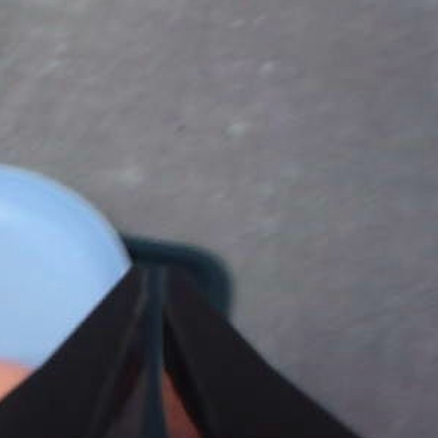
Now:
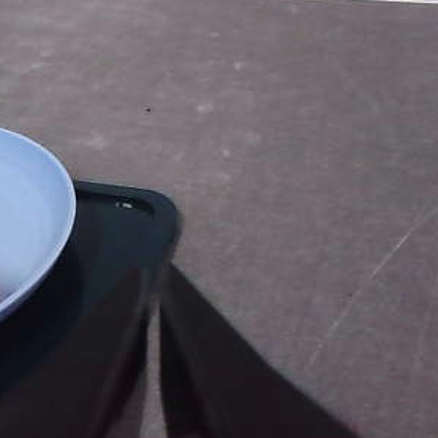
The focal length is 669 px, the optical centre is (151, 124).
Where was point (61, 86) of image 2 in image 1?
[83, 96]
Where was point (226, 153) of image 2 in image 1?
[268, 191]
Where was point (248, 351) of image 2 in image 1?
on the gripper
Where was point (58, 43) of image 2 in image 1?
[72, 33]
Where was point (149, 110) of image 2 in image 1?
[181, 131]
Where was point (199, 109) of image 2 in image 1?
[233, 129]
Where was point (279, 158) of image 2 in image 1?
[324, 197]
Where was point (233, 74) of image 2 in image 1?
[263, 81]
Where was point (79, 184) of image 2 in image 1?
[122, 238]
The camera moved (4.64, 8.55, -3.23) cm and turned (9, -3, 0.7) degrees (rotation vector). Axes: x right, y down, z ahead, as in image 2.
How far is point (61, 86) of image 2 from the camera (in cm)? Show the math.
In image 1: (83, 96)
Lens distortion: small
Without the rotation = (83, 96) rotated by (-9, 3, -0.7) degrees = (118, 202)
Shift in y = 202 - 86 = 116 px
Pixels from centre = 202 - 124 = 78 px
Depth = (focal length × move down - pixels from centre × move ahead) / shift = (669 × 8.55 - 78 × (-3.23)) / 116 = (5719.95 - (-251.94)) / 116 = 5971.89 / 116 = 51.5 cm
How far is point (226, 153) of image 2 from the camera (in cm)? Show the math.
In image 1: (268, 191)
Lens distortion: small
Without the rotation = (268, 191) rotated by (-9, 3, -0.7) degrees = (310, 299)
Shift in y = 299 - 153 = 146 px
Pixels from centre = 299 - 124 = 175 px
Depth = (focal length × move down - pixels from centre × move ahead) / shift = (669 × 8.55 - 175 × (-3.23)) / 146 = (5719.95 - (-565.25)) / 146 = 6285.2 / 146 = 43.0 cm
